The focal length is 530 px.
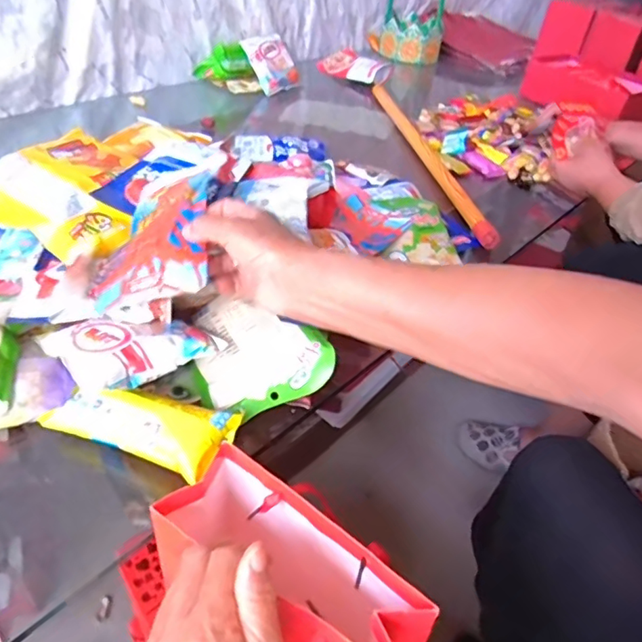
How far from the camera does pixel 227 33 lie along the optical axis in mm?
1143

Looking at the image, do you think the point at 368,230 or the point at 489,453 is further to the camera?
the point at 489,453

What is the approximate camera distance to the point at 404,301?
13.52 inches

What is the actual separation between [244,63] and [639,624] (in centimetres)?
112.5

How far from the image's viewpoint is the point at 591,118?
928 millimetres

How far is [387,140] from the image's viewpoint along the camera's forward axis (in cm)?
104.1

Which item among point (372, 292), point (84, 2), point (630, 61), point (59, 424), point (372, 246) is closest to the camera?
point (372, 292)

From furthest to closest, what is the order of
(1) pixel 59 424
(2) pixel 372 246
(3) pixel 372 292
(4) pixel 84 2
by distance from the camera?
(4) pixel 84 2 > (2) pixel 372 246 > (1) pixel 59 424 > (3) pixel 372 292

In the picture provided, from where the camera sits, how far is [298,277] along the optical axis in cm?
37.5

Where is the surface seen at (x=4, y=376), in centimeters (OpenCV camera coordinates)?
(-27.0, 4.7, 46.9)

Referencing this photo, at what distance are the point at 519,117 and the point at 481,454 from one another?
2.308ft

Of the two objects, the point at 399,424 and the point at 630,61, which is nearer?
the point at 399,424

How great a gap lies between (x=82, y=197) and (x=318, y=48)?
3.328 feet

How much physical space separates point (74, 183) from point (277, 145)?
1.366ft

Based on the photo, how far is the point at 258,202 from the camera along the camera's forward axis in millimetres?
549

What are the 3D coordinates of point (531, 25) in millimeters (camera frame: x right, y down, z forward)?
(806, -1129, 1993)

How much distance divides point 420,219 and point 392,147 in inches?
14.70

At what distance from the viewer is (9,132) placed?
94.0 centimetres

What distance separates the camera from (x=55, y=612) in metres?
0.771

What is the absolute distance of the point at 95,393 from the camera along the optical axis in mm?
440

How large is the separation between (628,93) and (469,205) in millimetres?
770

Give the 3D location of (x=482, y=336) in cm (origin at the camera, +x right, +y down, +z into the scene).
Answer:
(9.8, 0.9, 32.1)
